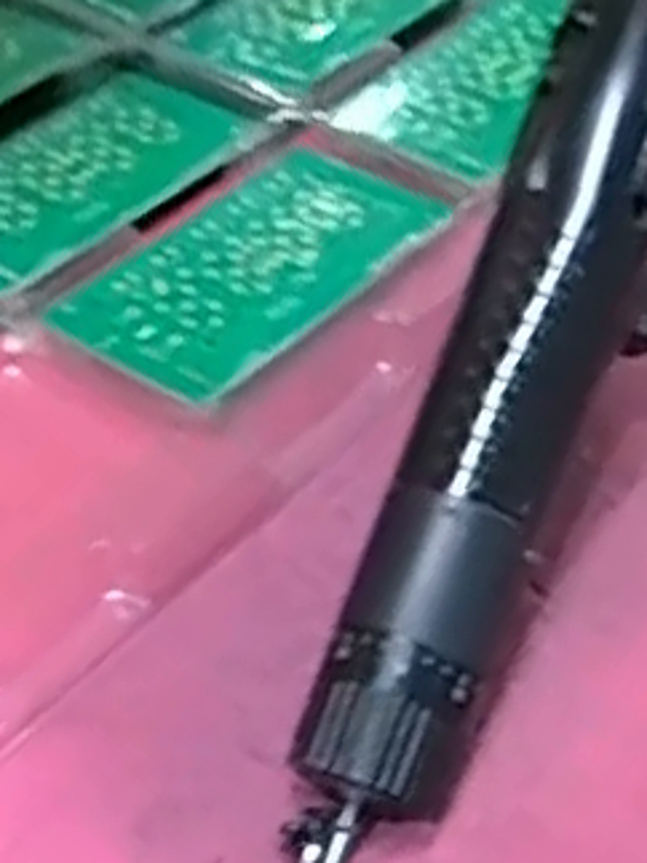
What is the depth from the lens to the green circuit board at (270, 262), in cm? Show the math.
Edges: (45, 321), (447, 207)
Actual span across the line of sight ~ 11.3 cm
Apparent span = sqrt((447 - 45)**2 + (321 - 207)**2) = 418 px
Focal length ~ 1570 px
Depth = focal length * actual span / apparent span = 1570 * 11.3 / 418 = 42.4 cm
